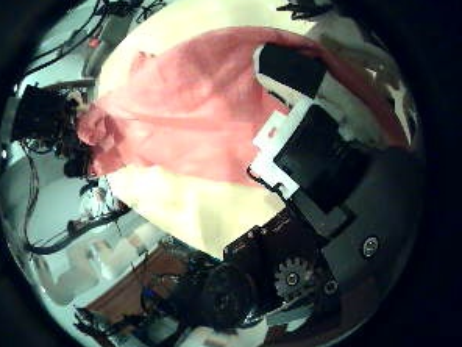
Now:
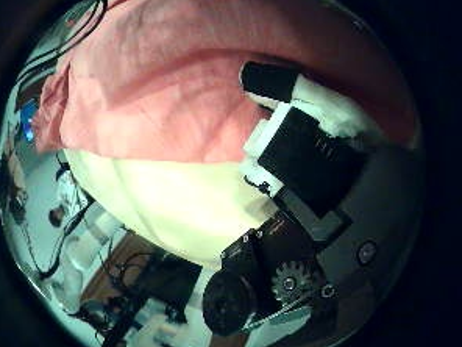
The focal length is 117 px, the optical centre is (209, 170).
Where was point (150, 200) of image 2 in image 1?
[234, 190]
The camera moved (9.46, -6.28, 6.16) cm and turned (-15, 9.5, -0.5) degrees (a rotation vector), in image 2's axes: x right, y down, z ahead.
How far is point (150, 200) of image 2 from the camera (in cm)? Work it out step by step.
In image 1: (234, 190)
Lens distortion: too large to triangulate
Depth by eye: about 15.6 cm
